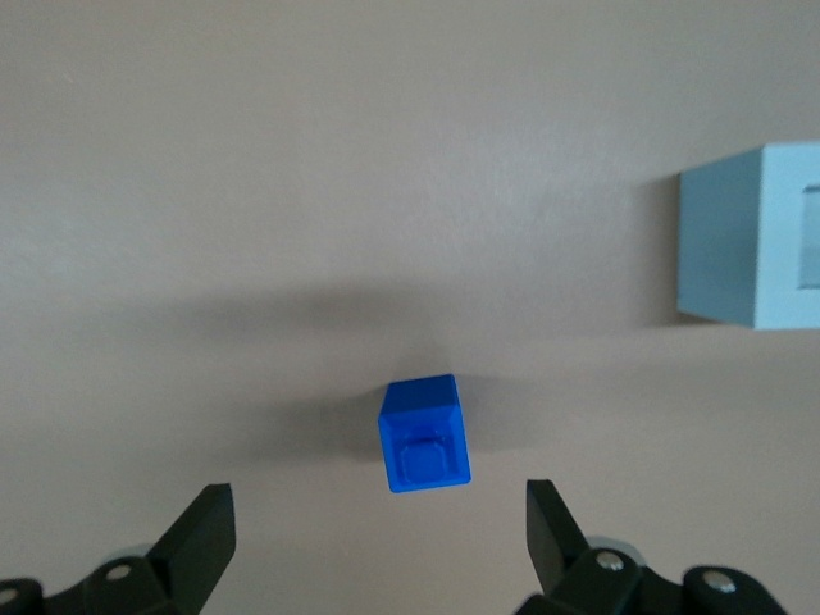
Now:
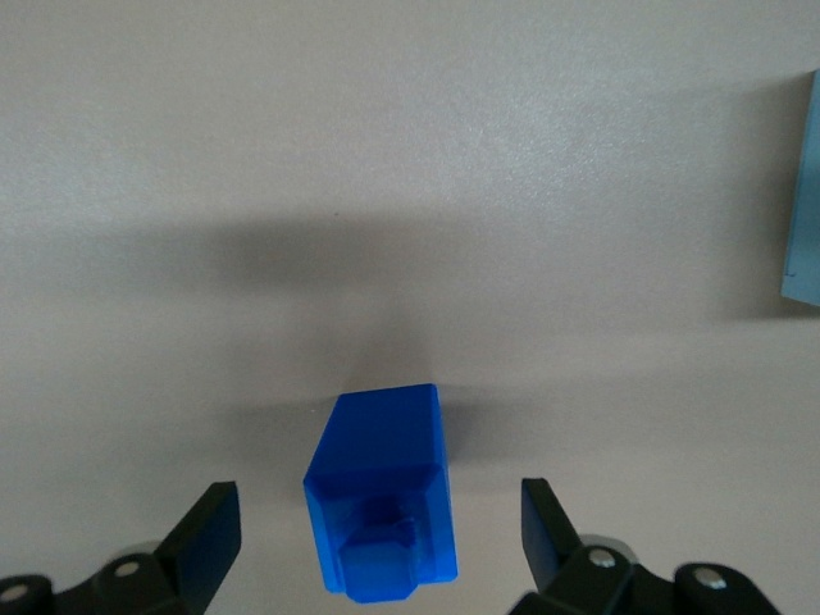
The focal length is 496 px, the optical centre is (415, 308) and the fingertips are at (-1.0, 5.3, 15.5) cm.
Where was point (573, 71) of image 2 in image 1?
[531, 172]
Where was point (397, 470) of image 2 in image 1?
[434, 410]
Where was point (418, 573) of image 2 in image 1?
[447, 473]
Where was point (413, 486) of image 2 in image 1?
[443, 418]
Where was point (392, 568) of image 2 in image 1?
[433, 463]
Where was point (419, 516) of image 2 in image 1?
[447, 437]
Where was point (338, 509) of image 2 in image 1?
[399, 432]
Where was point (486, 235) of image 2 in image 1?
[483, 275]
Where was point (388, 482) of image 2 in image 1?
[429, 416]
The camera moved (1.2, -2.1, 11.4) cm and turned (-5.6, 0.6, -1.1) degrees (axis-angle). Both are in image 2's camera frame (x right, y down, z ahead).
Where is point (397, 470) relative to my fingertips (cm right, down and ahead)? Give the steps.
Same point in image 1: (434, 410)
Lens distortion: small
Without the rotation = (434, 410) rotated by (5.6, -0.6, 1.1) degrees = (427, 361)
Shift in y = 361 - 470 = -109 px
Pixels from centre = 361 - 308 = 53 px
Depth = (focal length · move down - pixels from centre · move ahead) / shift = (496 · (-2.1) - 53 · 11.4) / (-109) = (-1041.6 - 604.2) / (-109) = -1645.8 / (-109) = 15.1 cm
Right of the camera = (x - centre x) · depth / focal length = (397 - 415) · 15.1 / 496 = -0.5 cm
Down from the camera = (y - centre y) · depth / focal length = (470 - 308) · 15.1 / 496 = 4.9 cm
From the fingertips = (right, down, depth) - fingertips = (-0.5, 4.9, 15.1) - (-1.0, 5.3, 15.5) = (0.5, -0.4, -0.4) cm
Would closing now pinch that exact spot? yes
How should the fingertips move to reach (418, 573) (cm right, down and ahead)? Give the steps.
Same point in image 1: (447, 473)
Lens distortion: small
Without the rotation = (447, 473) rotated by (5.6, -0.6, 1.1) degrees = (438, 421)
Shift in y = 421 - 573 = -152 px
Pixels from centre = 421 - 308 = 113 px
Depth = (focal length · move down - pixels from centre · move ahead) / shift = (496 · (-2.1) - 113 · 11.4) / (-152) = (-1041.6 - 1288.2) / (-152) = -2329.8 / (-152) = 15.3 cm
Right of the camera = (x - centre x) · depth / focal length = (418 - 415) · 15.3 / 496 = 0.1 cm
Down from the camera = (y - centre y) · depth / focal length = (573 - 308) · 15.3 / 496 = 8.2 cm
From the fingertips = (right, down, depth) - fingertips = (0.1, 8.2, 15.3) - (-1.0, 5.3, 15.5) = (1.1, 2.9, -0.2) cm
Would closing now pinch that exact spot? no
